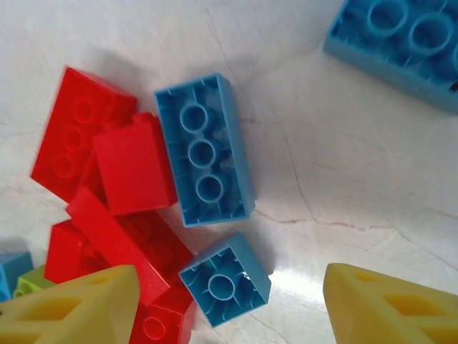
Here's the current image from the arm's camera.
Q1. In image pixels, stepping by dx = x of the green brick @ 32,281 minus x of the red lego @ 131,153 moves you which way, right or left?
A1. Left.

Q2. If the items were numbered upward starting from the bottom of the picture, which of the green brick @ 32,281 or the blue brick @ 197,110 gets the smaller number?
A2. The green brick.

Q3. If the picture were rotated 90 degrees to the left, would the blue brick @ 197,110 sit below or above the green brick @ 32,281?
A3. Above.

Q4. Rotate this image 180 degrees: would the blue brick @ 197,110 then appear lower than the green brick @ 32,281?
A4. Yes.

